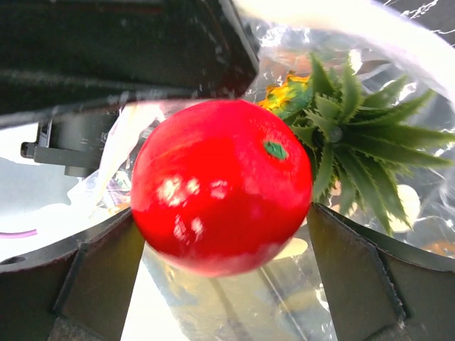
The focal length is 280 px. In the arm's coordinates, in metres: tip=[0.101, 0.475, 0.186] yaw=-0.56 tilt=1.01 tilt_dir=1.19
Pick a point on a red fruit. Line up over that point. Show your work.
Red fruit: at (218, 202)
Spot straight below the gripper: (227, 209)
Error right in the picture ≈ 0.012 m (measured in the arm's xy plane; from this camera angle, the point appears left of the landing spot)
Error up in the picture ≈ 0.003 m
Picture right, in the arm's axes = (cos(yaw), sin(yaw)) = (cos(-0.56), sin(-0.56)) = (0.847, -0.531)
Picture up, in the arm's axes = (-sin(yaw), cos(yaw)) = (0.531, 0.847)
Move = error right × picture right + error up × picture up = 0.012 × (0.847, -0.531) + 0.003 × (0.531, 0.847) = (0.012, -0.004) m
New position = tip + move = (0.101, 0.475) + (0.012, -0.004) = (0.113, 0.471) m
Length of the move = √(0.012² + (-0.004)²) = 0.013 m
Lined up before the move (within 0.02 m)? 0.013 < 0.02, so yes
